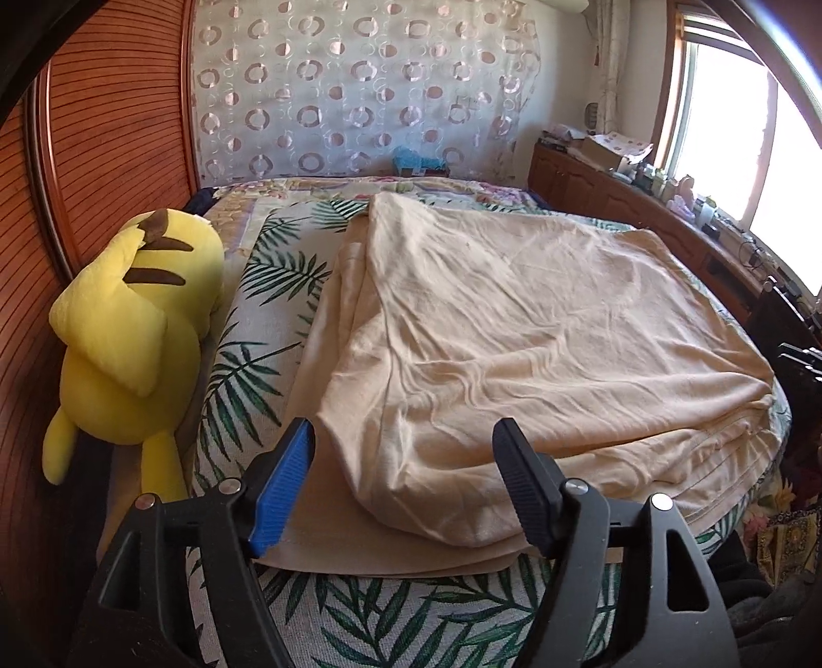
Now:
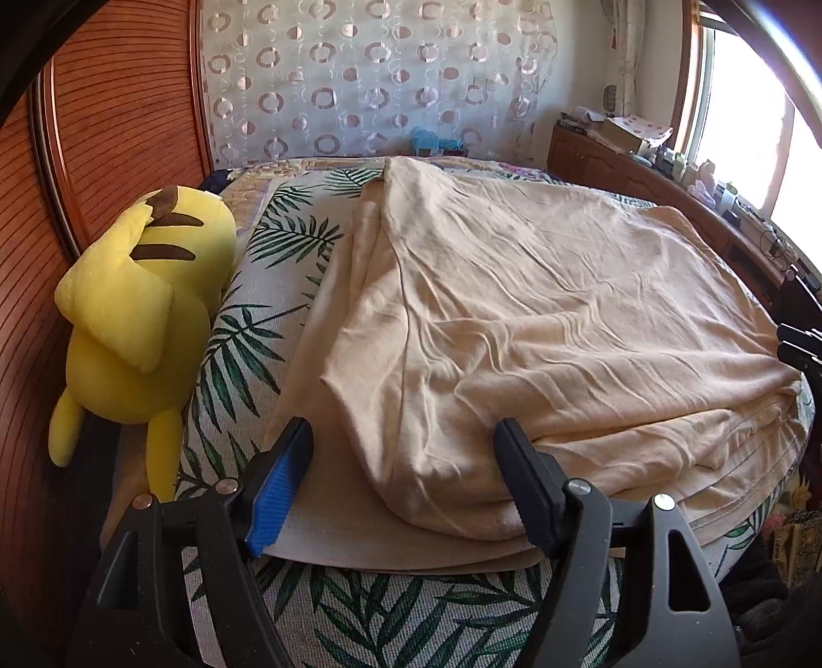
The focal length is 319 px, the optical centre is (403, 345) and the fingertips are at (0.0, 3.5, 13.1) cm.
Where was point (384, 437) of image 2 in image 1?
[363, 463]
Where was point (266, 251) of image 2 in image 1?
[259, 287]
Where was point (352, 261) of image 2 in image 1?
[340, 303]
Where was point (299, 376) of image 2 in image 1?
[297, 410]
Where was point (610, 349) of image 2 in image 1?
[575, 380]
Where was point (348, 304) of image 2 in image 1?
[338, 346]
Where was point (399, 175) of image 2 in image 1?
[383, 213]
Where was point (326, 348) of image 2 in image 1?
[321, 388]
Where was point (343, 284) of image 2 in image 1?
[333, 325]
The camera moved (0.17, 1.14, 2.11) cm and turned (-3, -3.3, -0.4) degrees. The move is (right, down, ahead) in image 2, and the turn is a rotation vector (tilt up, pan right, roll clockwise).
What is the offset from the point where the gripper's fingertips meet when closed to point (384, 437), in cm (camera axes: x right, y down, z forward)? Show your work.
Same point in image 1: (363, 463)
Lens distortion: too large to triangulate
Estimated depth ≈ 10.4 cm
Right of the camera = (x − centre x) × depth / focal length = (384 − 403) × 10.4 / 319 = -0.6 cm
Down from the camera = (y − centre y) × depth / focal length = (437 − 345) × 10.4 / 319 = 3.0 cm
From the fingertips = (right, down, depth) − fingertips = (-0.6, 3.0, 10.4) − (0.0, 3.5, 13.1) = (-0.6, -0.5, -2.7) cm
Would closing now pinch that exact spot? maybe
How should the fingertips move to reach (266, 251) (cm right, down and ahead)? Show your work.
Same point in image 1: (259, 287)
Lens distortion: too large to triangulate
Estimated depth ≈ 21.3 cm
Right of the camera ≈ -10.1 cm
Down from the camera ≈ -7.0 cm
From the fingertips = (right, down, depth) − fingertips = (-10.1, -7.0, 21.3) − (0.0, 3.5, 13.1) = (-10.1, -10.5, 8.2) cm
Would closing now pinch that exact spot? no
